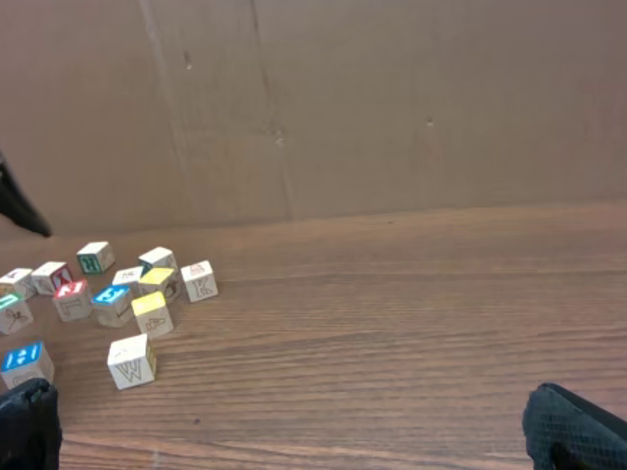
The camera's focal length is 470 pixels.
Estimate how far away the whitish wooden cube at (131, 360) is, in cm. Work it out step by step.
Physical size ≈ 3.8 cm
Edge pixels: (126, 340), (138, 384)
Apparent size = √((138 − 126)² + (384 − 340)²) = 46 px
Depth = focal length × physical size / apparent size = 470 × 3.8 / 46 = 38.8 cm
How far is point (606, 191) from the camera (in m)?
0.564
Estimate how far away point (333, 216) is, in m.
0.648
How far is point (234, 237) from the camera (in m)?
0.638
